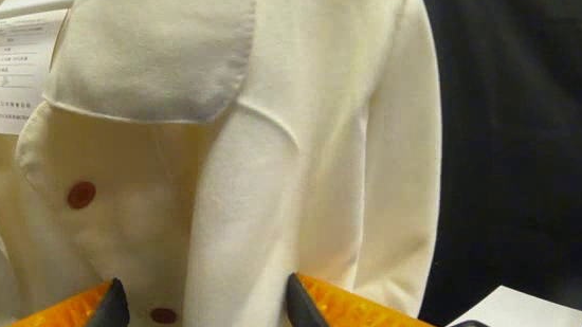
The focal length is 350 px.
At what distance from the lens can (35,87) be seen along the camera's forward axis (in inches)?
4.53

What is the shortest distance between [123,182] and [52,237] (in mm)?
61

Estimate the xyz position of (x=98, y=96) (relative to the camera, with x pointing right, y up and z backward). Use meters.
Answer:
(-0.053, 0.021, -0.081)

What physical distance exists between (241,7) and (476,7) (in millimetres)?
1273

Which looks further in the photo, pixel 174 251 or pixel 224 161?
pixel 174 251

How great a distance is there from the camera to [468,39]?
1.026 meters

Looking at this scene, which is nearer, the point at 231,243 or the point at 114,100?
the point at 114,100

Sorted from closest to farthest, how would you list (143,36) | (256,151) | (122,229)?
(143,36) → (256,151) → (122,229)

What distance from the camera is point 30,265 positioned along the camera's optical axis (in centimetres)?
13.4

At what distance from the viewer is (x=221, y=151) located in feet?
0.327

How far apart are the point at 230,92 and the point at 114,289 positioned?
10.2cm

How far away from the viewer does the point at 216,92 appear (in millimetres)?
91

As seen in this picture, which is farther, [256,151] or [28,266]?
[28,266]

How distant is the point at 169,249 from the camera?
0.128 metres

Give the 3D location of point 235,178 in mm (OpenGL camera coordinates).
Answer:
(-17, -5, -102)

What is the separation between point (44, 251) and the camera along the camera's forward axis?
0.132 m

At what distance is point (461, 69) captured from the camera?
3.486ft

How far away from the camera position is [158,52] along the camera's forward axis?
0.083 meters

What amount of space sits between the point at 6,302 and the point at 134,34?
0.195 metres

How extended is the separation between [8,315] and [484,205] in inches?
49.40

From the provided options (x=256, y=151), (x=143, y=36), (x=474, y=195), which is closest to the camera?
(x=143, y=36)

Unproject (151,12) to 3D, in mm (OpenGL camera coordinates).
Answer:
(-38, 49, -80)

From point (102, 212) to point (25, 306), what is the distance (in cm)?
11.3
